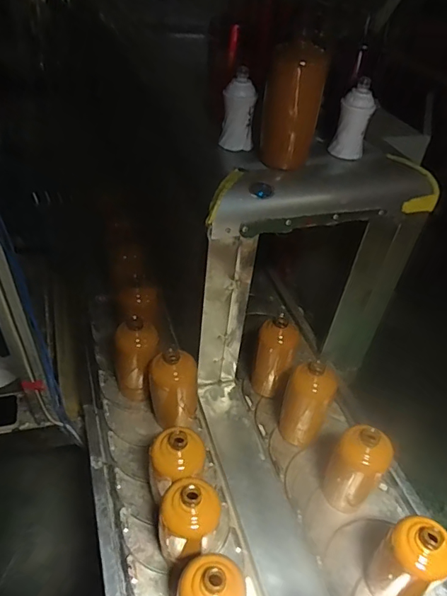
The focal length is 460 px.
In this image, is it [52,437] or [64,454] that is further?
[64,454]

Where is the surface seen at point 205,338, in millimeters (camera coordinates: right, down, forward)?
(-33, 76, 847)

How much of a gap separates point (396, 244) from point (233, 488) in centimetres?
53.3

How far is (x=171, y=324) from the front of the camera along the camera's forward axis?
1.064 metres

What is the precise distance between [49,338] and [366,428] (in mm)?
725

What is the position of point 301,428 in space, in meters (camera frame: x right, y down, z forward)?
(0.144, 0.240, 0.830)

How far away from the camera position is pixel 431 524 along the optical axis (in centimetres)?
57.3

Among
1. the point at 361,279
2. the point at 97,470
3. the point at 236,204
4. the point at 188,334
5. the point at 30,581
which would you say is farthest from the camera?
the point at 30,581

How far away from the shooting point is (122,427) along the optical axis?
2.803 feet

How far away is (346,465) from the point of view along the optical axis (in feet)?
2.328

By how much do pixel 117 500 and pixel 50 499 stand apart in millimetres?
696

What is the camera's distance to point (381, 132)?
1.134m

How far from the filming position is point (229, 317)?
32.88 inches

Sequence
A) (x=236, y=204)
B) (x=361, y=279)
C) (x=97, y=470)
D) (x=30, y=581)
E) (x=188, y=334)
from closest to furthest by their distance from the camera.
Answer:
1. (x=236, y=204)
2. (x=97, y=470)
3. (x=361, y=279)
4. (x=188, y=334)
5. (x=30, y=581)

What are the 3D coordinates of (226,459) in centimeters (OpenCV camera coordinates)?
(0.6, 29.0, 80.9)

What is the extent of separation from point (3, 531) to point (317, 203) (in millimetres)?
1209

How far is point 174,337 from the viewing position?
3.524 ft

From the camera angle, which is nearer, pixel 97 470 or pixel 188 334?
pixel 97 470

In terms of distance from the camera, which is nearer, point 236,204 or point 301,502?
point 236,204

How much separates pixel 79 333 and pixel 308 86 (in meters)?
0.723

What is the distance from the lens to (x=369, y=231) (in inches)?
31.95

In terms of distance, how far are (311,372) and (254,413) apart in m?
0.188

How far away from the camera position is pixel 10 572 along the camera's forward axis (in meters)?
1.221
